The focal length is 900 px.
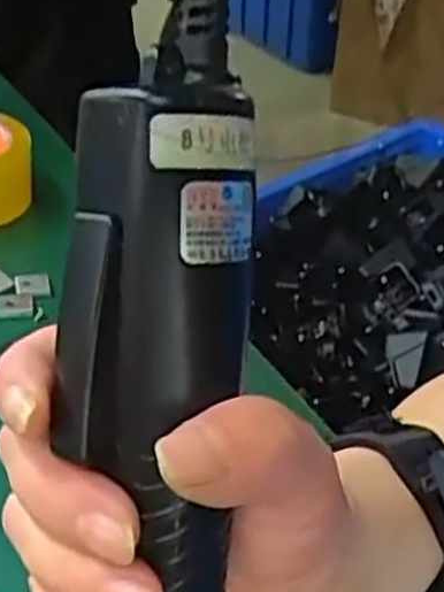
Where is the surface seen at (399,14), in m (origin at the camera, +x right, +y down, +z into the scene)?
(0.432, -0.687, 2.394)

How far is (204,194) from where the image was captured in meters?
0.184

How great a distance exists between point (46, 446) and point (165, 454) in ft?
0.104

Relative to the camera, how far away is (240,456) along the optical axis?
18.0 cm

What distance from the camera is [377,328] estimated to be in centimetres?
92.9

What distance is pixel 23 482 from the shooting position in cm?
19.5

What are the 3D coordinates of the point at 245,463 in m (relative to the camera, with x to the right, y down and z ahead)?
(0.005, 0.034, 0.180)

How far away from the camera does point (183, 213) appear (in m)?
0.183

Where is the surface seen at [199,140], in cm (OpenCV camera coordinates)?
(-0.5, -3.0, 18.1)

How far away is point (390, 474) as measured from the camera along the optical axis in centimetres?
28.8

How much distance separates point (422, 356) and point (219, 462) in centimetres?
73.2

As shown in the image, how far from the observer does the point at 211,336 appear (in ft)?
0.655

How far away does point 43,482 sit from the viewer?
0.629 feet

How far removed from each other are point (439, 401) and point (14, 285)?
0.298 metres

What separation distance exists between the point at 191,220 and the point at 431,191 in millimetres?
970

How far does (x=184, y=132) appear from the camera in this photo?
0.588 ft
